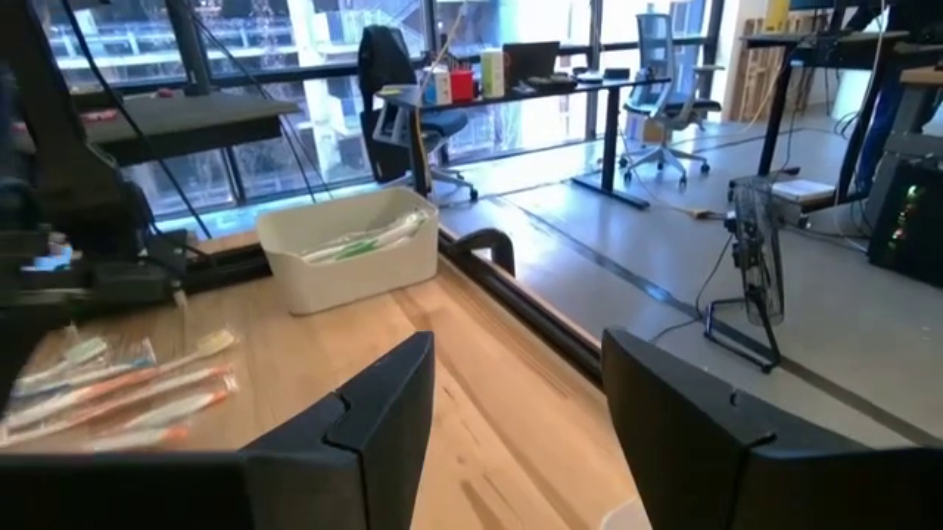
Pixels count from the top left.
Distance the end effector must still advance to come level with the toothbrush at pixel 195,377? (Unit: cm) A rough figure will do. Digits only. 26
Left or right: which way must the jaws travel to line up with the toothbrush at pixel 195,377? left
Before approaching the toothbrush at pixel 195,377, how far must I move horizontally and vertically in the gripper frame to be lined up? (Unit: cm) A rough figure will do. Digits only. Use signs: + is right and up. [-27, -19]
